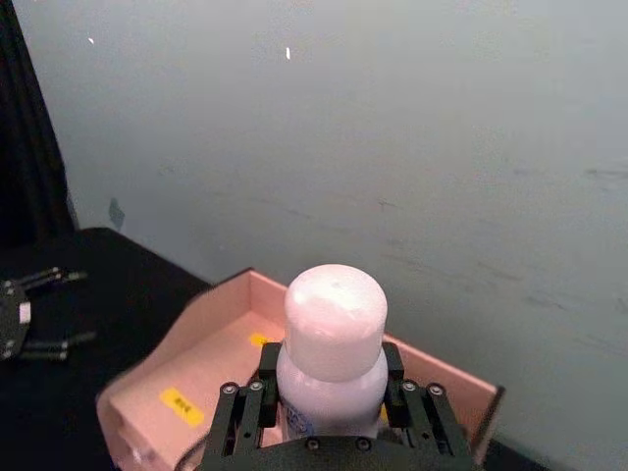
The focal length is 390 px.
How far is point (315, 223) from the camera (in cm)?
47.3
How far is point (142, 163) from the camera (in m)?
0.675
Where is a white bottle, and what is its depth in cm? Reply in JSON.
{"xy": [332, 368], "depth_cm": 12.0}
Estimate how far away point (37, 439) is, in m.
0.390
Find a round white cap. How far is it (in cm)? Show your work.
Location: (337, 306)
Edges: (336, 265), (336, 381)
Apparent size = 381 - 265 = 116 px
True size ≈ 3.7 cm
Depth = focal length × true size / apparent size = 390 × 3.7 / 116 = 12.4 cm
